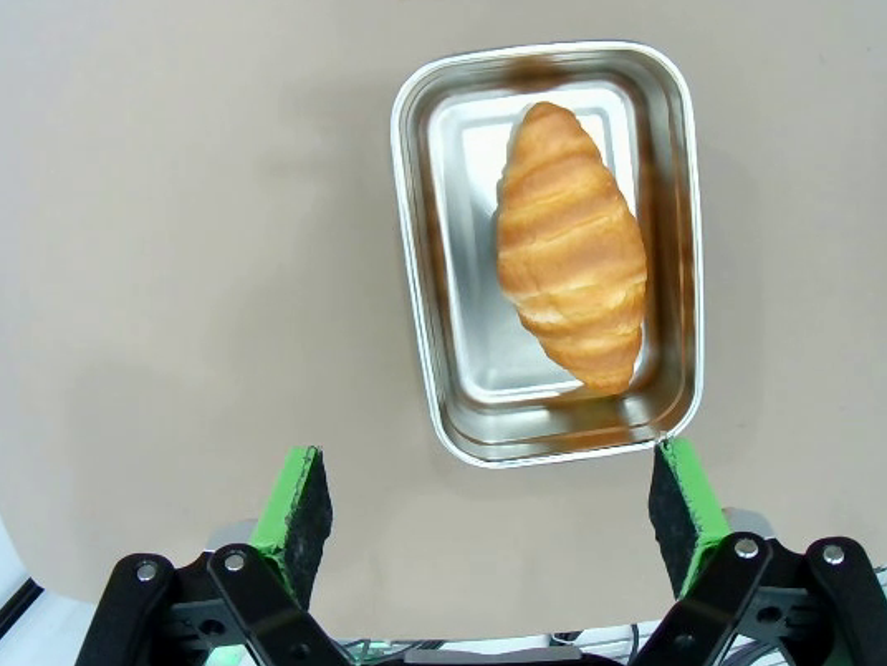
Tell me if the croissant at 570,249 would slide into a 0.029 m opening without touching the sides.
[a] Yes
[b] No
b
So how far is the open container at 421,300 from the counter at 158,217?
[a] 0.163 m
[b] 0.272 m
a
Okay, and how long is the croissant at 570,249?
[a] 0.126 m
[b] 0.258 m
a
